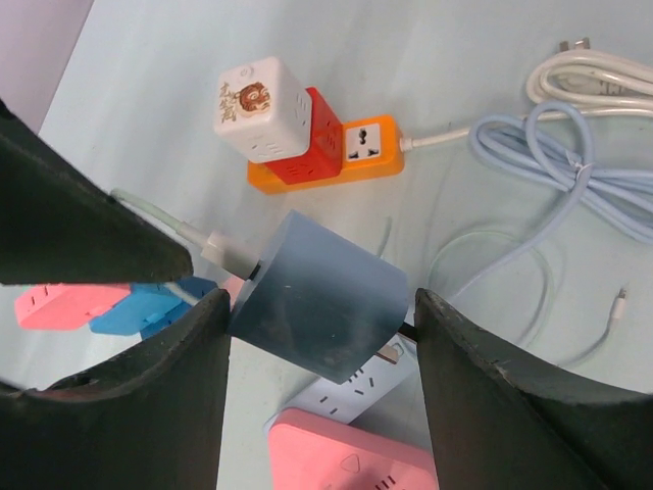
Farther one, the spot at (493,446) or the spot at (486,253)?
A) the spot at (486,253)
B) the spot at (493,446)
A) the spot at (486,253)
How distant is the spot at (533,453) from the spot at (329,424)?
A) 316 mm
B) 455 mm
A) 316 mm
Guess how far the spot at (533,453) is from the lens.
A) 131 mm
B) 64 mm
B) 64 mm
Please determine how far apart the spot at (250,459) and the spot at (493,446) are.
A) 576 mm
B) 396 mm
B) 396 mm
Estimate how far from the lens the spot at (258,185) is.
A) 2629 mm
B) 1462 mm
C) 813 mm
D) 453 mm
D) 453 mm
